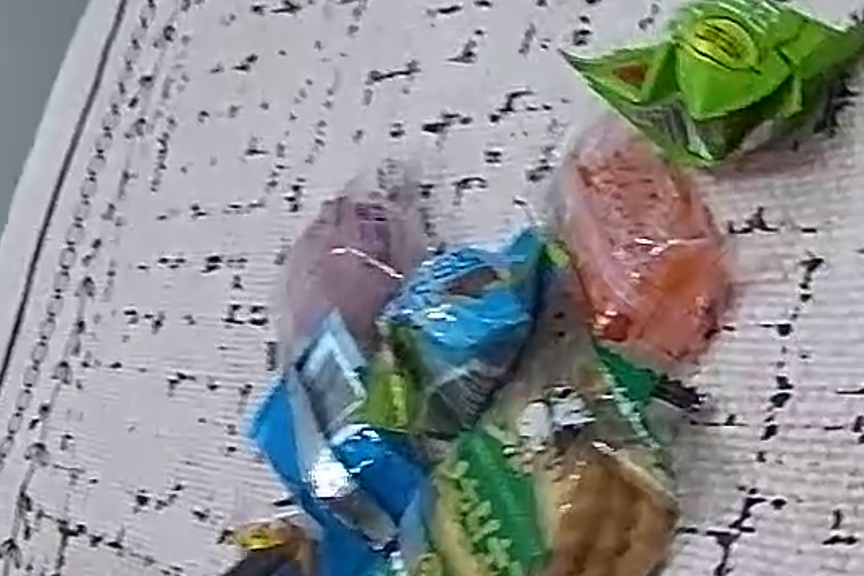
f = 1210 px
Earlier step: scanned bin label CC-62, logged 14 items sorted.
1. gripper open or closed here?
Can't tell, gripper not in view
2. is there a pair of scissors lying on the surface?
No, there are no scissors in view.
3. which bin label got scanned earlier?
CC-62
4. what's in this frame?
Several small wrapped items in shiny, colourful wrappers lie on a pale surface with broken dark lines.
